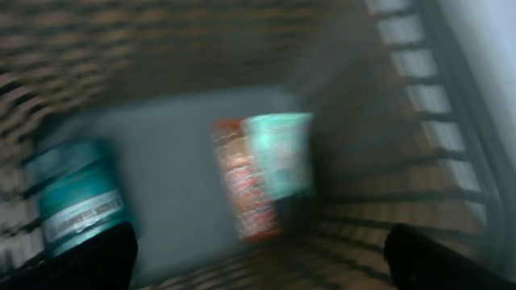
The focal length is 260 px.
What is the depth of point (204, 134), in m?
0.37
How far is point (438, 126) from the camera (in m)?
0.22
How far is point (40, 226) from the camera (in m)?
0.28
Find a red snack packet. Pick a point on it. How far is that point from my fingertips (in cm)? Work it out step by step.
Where the fingertips would meet: pixel (256, 238), depth ≈ 9.5 cm
Red snack packet: pixel (256, 218), depth ≈ 35.4 cm
Forward = object depth - fingertip depth = 35.4 - 9.5 = 25.9 cm
Right of the fingertips ≈ -0.3 cm
Down from the fingertips ≈ 6.5 cm
Distance = √(forward² + right² + down²) = √(25.9² + (-0.3)² + 6.5²) = 26.7 cm
